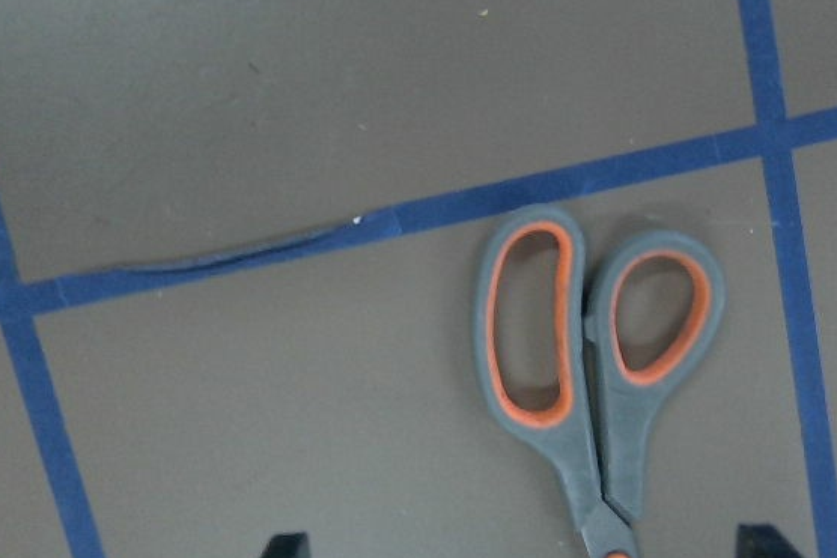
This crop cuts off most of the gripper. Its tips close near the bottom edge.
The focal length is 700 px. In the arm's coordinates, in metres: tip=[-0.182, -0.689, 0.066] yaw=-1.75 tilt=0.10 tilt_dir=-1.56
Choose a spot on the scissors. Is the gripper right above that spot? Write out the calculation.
Scissors: at (602, 488)
Where the gripper would land: (486, 454)
Offset right in the picture ≈ 0.036 m
Offset up in the picture ≈ -0.011 m
Picture right, in the arm's axes = (cos(yaw), sin(yaw)) = (cos(-1.75), sin(-1.75)) = (-0.178, -0.984)
Picture up, in the arm's axes = (-sin(yaw), cos(yaw)) = (0.984, -0.178)
Move = offset right * picture right + offset up * picture up = 0.036 * (-0.178, -0.984) + (-0.011) * (0.984, -0.178) = (-0.017, -0.033) m
Target = tip + move = (-0.182, -0.689) + (-0.017, -0.033) = (-0.199, -0.722) m
Distance to move = sqrt((-0.017)^2 + (-0.033)^2) = 0.037 m
Lined up (within 0.02 m)? 0.037 >= 0.02, so no
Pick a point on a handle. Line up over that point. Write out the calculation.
Handle: at (556, 430)
Where the gripper would land: (486, 454)
Offset right in the picture ≈ 0.021 m
Offset up in the picture ≈ 0.010 m
Picture right, in the arm's axes = (cos(yaw), sin(yaw)) = (cos(-1.75), sin(-1.75)) = (-0.178, -0.984)
Picture up, in the arm's axes = (-sin(yaw), cos(yaw)) = (0.984, -0.178)
Move = offset right * picture right + offset up * picture up = 0.021 * (-0.178, -0.984) + 0.010 * (0.984, -0.178) = (0.006, -0.022) m
Target = tip + move = (-0.182, -0.689) + (0.006, -0.022) = (-0.176, -0.711) m
Distance to move = sqrt(0.006^2 + (-0.022)^2) = 0.023 m
Lined up before the move (within 0.02 m)? 0.023 >= 0.02, so no
